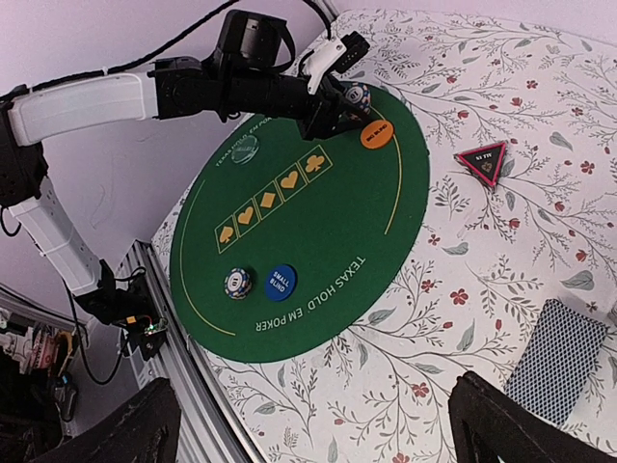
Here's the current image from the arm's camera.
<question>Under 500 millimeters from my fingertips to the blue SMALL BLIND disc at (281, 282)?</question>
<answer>yes</answer>
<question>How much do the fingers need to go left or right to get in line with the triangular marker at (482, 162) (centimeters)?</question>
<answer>right 18.8 centimeters</answer>
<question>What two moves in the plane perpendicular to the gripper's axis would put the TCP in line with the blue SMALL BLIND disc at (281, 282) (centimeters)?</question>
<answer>left 3.7 centimeters and down 14.7 centimeters</answer>
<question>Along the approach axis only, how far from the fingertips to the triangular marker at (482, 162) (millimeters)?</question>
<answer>259 millimeters</answer>
